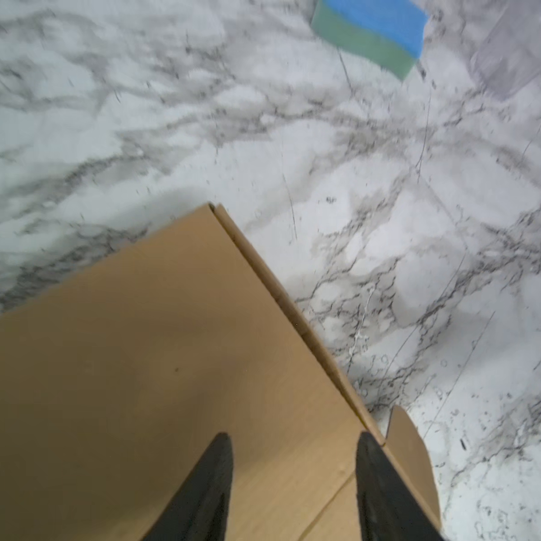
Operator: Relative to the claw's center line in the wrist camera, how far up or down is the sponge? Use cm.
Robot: up: 15.6
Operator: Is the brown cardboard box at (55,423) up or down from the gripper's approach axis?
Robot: down
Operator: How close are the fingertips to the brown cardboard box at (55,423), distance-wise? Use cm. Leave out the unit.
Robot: 10.4
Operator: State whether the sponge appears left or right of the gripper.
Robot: right
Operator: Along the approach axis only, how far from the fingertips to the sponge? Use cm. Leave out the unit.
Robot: 29.0
